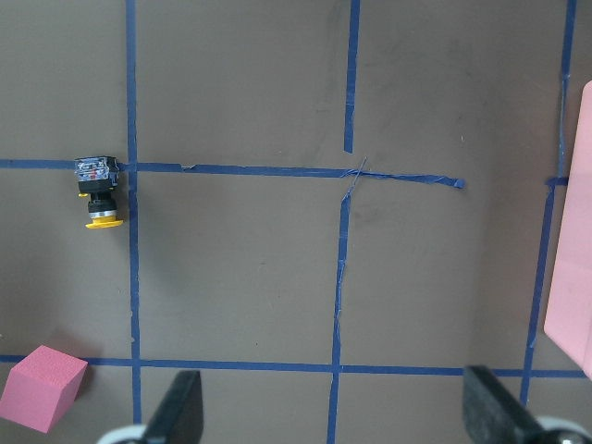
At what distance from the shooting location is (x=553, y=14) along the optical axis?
1.513 ft

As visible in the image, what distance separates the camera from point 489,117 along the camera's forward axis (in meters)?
0.48

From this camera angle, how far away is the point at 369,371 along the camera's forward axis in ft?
1.73

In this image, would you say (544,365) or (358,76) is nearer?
(358,76)

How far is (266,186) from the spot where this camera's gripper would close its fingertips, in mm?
347

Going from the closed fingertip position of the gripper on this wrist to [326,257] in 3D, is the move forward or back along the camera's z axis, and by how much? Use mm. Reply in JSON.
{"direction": "forward", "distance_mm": 342}

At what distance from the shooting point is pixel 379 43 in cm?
46.5

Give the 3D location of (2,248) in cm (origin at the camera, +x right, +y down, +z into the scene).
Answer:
(-34.4, 2.9, 49.9)

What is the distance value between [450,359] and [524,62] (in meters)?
0.35

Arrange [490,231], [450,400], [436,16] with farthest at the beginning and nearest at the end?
[450,400]
[490,231]
[436,16]

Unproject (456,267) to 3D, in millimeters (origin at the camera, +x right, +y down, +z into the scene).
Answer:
(187, 52, 505)

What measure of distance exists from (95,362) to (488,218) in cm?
49.8

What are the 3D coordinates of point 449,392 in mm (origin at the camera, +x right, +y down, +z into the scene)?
(188, 210, 531)

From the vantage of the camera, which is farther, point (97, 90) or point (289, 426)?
point (289, 426)

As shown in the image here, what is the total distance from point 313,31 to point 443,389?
1.472 ft

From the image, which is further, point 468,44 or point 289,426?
point 289,426

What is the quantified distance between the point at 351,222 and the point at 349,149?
83mm

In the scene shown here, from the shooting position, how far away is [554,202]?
494mm

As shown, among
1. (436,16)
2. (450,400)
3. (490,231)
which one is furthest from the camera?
(450,400)

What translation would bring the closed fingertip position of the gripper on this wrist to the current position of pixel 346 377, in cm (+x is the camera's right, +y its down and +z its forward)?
(4.8, 13.2, 36.7)

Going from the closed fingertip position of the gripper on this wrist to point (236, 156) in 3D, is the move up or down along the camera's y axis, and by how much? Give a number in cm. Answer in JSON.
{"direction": "up", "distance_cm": 13.3}

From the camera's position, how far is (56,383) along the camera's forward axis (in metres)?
0.47

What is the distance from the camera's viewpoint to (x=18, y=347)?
517 millimetres

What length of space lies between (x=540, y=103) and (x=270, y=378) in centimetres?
44.7

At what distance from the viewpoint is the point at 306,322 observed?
51.5 cm

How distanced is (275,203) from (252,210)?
0.03m

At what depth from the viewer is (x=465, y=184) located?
49.0 cm
